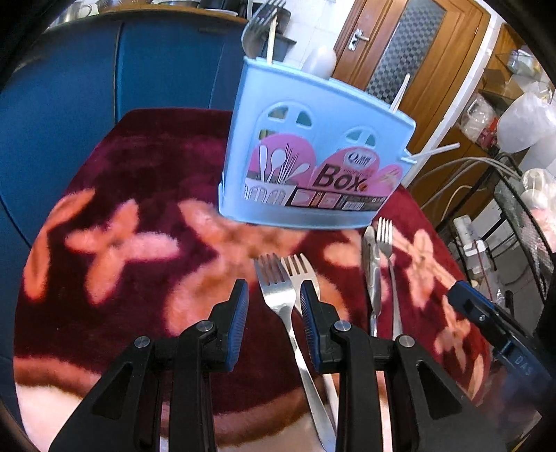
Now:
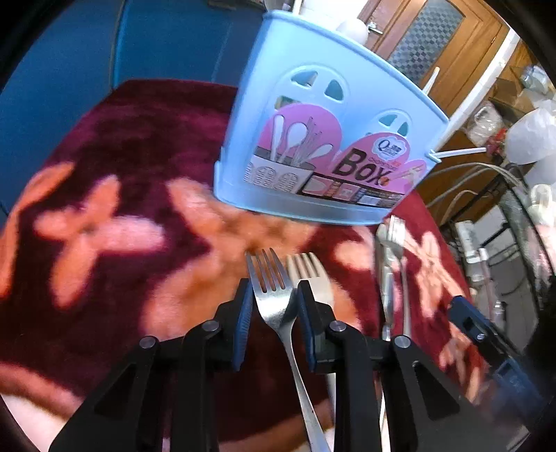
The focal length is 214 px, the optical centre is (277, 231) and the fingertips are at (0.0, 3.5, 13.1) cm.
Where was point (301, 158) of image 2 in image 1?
[285, 177]
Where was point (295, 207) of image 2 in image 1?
[286, 217]
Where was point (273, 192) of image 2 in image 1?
[266, 206]
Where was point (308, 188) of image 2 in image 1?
[295, 200]
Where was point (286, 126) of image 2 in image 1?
[269, 152]
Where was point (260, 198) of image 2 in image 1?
[256, 212]
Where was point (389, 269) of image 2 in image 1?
[376, 265]
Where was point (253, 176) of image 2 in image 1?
[249, 194]
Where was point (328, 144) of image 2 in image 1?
[306, 162]
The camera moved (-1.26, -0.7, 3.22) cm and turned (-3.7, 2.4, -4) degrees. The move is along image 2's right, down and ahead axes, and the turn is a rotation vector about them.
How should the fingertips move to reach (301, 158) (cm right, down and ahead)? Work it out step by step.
In image 1: (285, 177)
Lens distortion: small
Corrected for the turn = (285, 177) rotated by (3.7, -2.4, 4) degrees = (280, 163)
Parallax in x = 280 - 301 = -21 px
Pixels from centre = 280 - 277 = 3 px
Depth = (focal length × move right - pixels from centre × move ahead) / parallax = (214 × (-1.26) - 3 × 3.22) / (-21) = (-269.64 - 9.66) / (-21) = -279.3 / (-21) = 13.3 cm
Right of the camera ≈ 1.6 cm
Down from the camera ≈ -4.7 cm
Offset = (right, down, depth) - fingertips = (1.6, -4.7, 13.3) - (0.0, 3.5, 13.1) = (1.6, -8.2, 0.2) cm
If I closed now, would that point be between the fingertips? no
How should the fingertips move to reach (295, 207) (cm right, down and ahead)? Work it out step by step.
In image 1: (286, 217)
Lens distortion: small
Corrected for the turn = (286, 217) rotated by (3.7, -2.4, 4) degrees = (279, 203)
Parallax in x = 279 - 295 = -16 px
Pixels from centre = 279 - 277 = 2 px
Depth = (focal length × move right - pixels from centre × move ahead) / parallax = (214 × (-1.26) - 2 × 3.22) / (-16) = (-269.64 - 6.44) / (-16) = -276.08 / (-16) = 17.3 cm
Right of the camera = (x - centre x) × depth / focal length = (295 - 277) × 17.3 / 214 = 1.5 cm
Down from the camera = (y - centre y) × depth / focal length = (207 - 231) × 17.3 / 214 = -1.9 cm
Offset = (right, down, depth) - fingertips = (1.5, -1.9, 17.3) - (0.0, 3.5, 13.1) = (1.5, -5.4, 4.2) cm
If I closed now, would that point be between the fingertips? no
